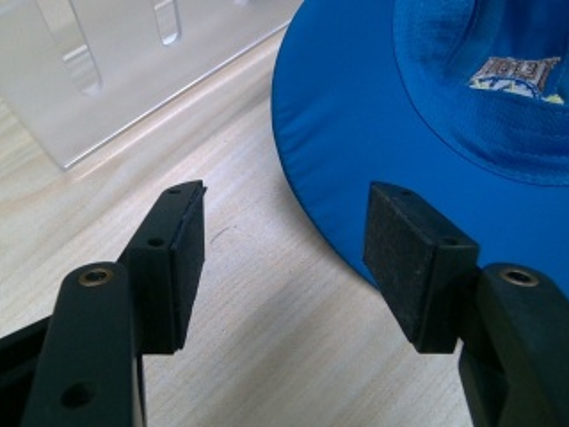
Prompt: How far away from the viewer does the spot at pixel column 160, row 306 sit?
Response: 3.0 in.

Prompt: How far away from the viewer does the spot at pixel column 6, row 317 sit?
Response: 5.2 in.

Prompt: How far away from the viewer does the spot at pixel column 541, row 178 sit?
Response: 5.7 in.

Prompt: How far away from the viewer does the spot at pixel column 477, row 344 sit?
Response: 2.9 in.

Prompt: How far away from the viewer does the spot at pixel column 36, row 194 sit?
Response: 6.2 in.

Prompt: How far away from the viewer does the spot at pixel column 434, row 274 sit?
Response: 2.9 in.

